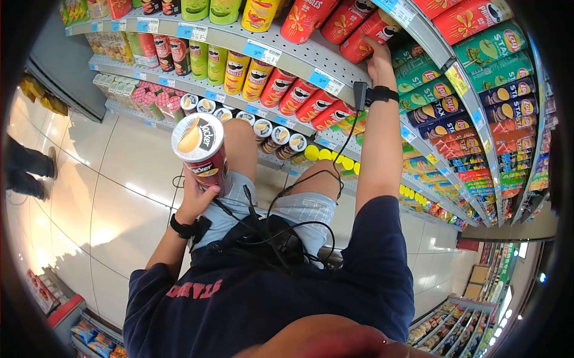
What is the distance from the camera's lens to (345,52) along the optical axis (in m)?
0.38

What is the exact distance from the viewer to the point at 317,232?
1.724 ft

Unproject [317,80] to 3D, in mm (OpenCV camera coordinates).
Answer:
(79, -209, 381)

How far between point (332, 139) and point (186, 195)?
1.889 ft

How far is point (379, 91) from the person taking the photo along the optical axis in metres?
0.32

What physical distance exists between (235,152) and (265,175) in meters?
0.56

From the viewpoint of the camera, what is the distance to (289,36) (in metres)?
0.32

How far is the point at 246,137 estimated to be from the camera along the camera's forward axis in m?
0.51

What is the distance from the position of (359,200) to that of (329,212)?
247 mm

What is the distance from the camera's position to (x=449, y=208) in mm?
1207

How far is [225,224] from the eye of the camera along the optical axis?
1.420 ft

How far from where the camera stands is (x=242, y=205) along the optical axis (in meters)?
0.46

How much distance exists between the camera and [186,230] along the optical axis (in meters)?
0.36

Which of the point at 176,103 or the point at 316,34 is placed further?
the point at 176,103

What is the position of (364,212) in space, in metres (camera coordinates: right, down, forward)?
(0.145, 0.074, 0.297)

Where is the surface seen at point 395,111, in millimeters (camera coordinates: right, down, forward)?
(230, -122, 312)

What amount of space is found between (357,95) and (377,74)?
0.236 feet

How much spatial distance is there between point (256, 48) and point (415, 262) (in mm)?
2563

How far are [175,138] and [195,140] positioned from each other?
3.0 cm

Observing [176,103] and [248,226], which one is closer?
[248,226]
